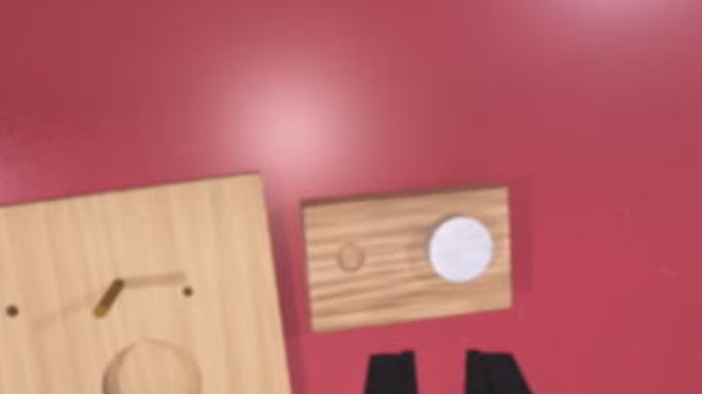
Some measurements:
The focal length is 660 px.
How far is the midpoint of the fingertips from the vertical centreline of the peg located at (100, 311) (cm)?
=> approximately 9.9 cm
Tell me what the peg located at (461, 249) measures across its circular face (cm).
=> approximately 3.0 cm
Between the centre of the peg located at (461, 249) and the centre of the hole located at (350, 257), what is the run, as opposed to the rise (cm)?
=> approximately 5.1 cm
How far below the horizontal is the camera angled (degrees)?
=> approximately 77 deg
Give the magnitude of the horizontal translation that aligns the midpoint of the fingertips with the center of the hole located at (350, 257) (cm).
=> approximately 3.7 cm
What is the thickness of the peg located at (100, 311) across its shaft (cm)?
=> approximately 0.6 cm
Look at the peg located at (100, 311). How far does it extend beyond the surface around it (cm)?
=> approximately 3.8 cm
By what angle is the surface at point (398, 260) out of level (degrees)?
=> approximately 0 deg
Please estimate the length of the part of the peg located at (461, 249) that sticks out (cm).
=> approximately 1.1 cm
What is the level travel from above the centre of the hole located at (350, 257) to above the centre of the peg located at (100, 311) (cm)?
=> approximately 10.6 cm
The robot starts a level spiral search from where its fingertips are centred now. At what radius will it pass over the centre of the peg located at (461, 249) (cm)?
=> approximately 7.3 cm
